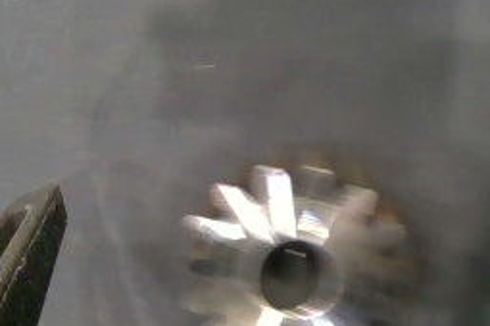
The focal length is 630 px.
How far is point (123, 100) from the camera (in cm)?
13.9
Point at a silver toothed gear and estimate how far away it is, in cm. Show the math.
Location: (296, 246)
Opposite edges: (195, 271), (398, 271)
Size in pixels = 398 − 195 = 203 px
True size ≈ 4.0 cm
Distance from the camera = focal length × true size / size in pixels = 630 × 4.0 / 203 = 12.4 cm
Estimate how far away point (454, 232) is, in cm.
14.1
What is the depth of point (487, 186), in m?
0.138
